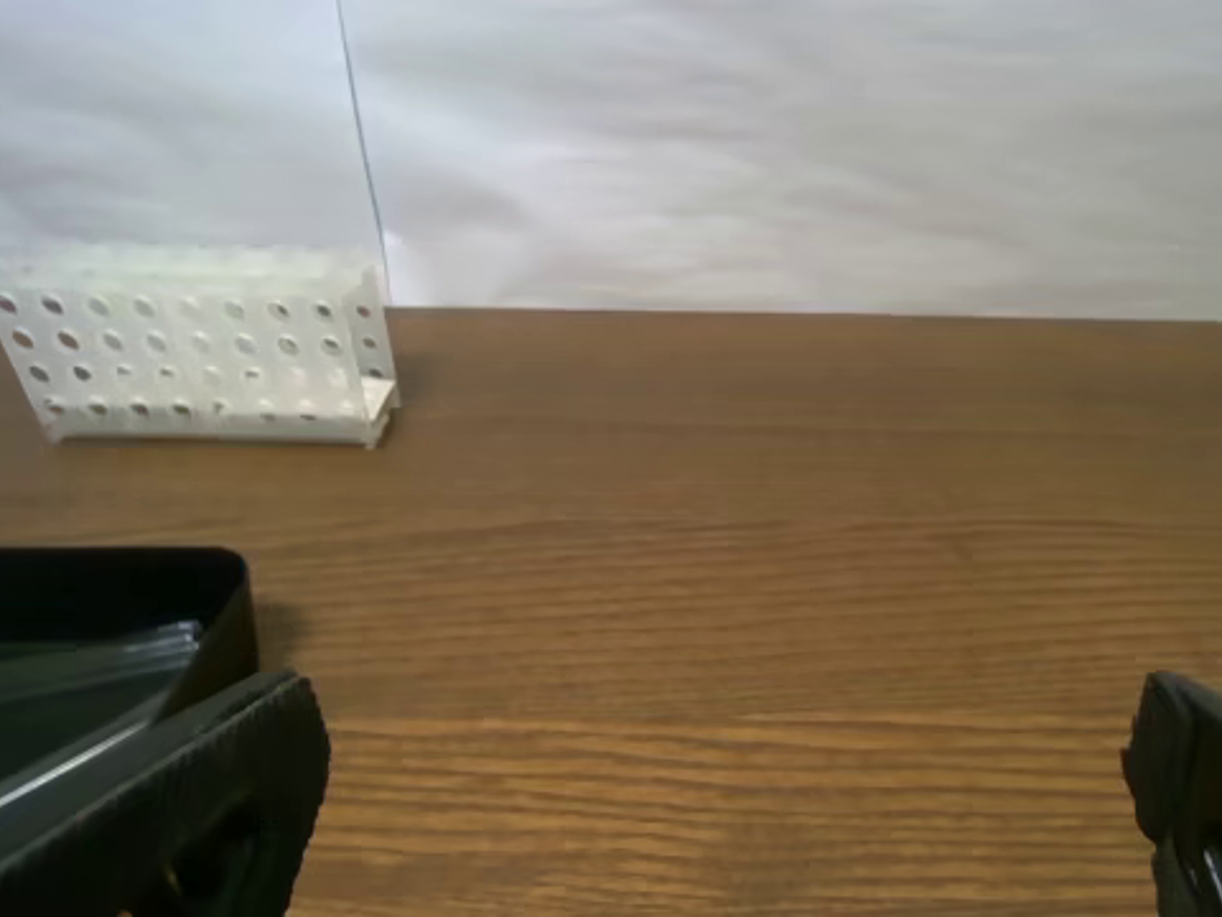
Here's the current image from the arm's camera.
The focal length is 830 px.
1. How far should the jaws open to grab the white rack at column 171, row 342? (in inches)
4.0 in
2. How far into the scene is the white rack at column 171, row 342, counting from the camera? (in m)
0.425 m
